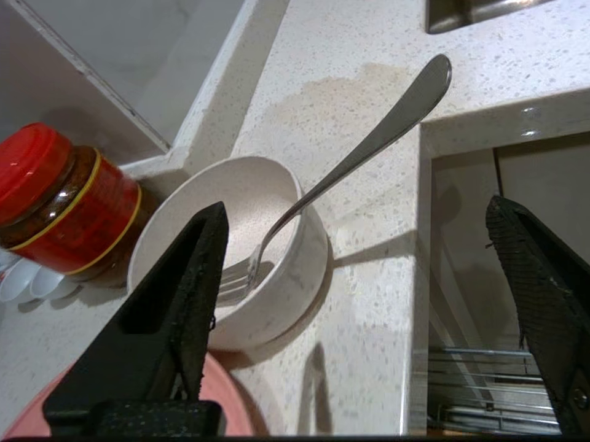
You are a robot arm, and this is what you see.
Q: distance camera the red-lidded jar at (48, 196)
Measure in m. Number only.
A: 0.261
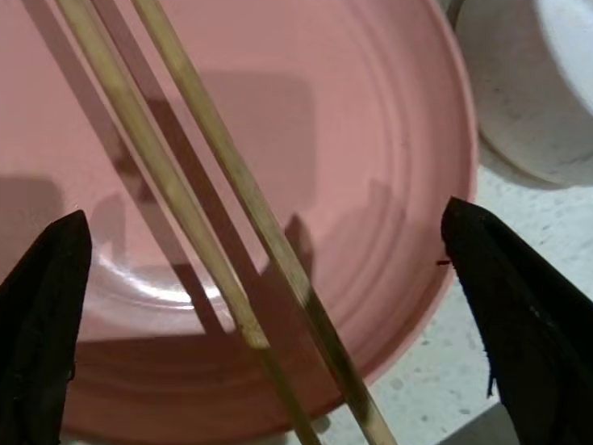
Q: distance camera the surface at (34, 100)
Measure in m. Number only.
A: 0.172
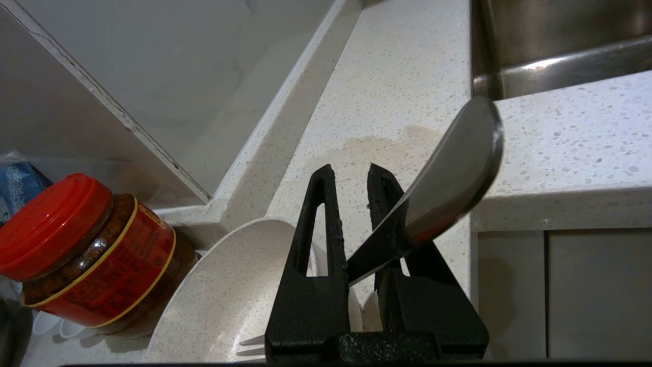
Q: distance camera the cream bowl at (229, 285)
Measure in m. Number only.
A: 0.217
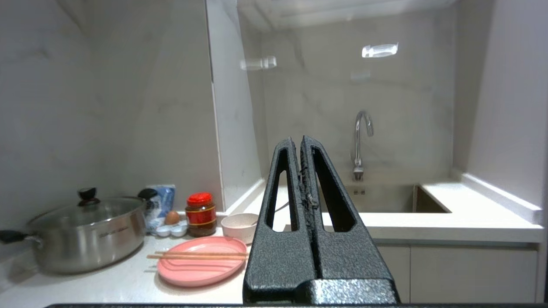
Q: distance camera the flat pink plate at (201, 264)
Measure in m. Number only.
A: 0.644
